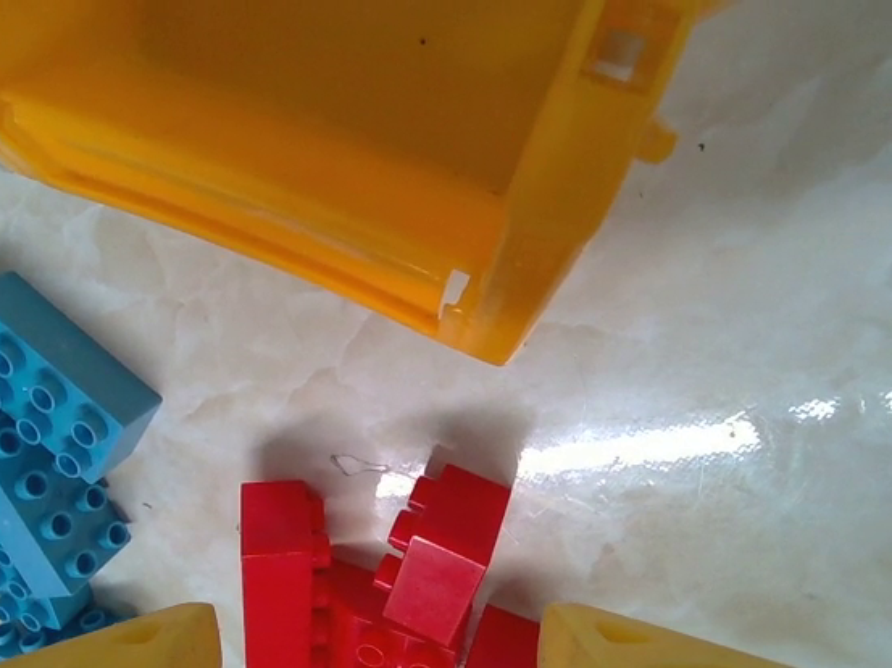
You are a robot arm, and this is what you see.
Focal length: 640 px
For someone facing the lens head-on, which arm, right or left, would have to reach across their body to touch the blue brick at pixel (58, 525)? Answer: left
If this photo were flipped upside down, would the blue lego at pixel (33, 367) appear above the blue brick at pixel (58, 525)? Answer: no
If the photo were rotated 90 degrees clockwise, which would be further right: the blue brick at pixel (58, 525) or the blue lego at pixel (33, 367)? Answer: the blue lego
